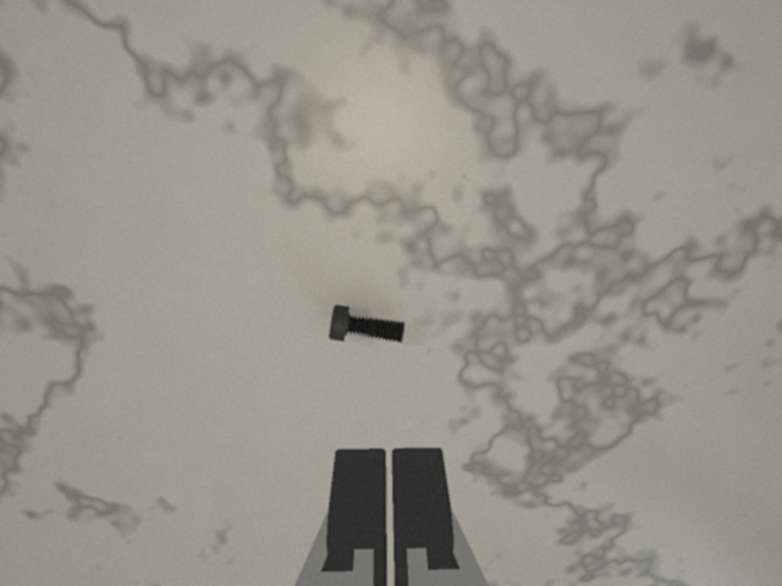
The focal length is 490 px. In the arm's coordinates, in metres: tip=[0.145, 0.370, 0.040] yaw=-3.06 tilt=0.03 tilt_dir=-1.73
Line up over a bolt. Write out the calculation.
Bolt: at (363, 325)
Spot straight below the gripper: (384, 296)
Error right in the image ≈ -0.008 m
Error up in the image ≈ -0.007 m
Image right, in the arm's axes = (cos(yaw), sin(yaw)) = (cos(-3.06), sin(-3.06)) = (-0.997, -0.082)
Image up, in the arm's axes = (-sin(yaw), cos(yaw)) = (0.082, -0.997)
Move = error right * image right + error up * image up = -0.008 * (-0.997, -0.082) + (-0.007) * (0.082, -0.997) = (0.007, 0.008) m
Goal = tip + move = (0.145, 0.370) + (0.007, 0.008) = (0.152, 0.378) m
Distance to move = sqrt(0.007^2 + 0.008^2) = 0.011 m
Lined up before moving (within 0.02 m)? 0.011 < 0.02, so yes
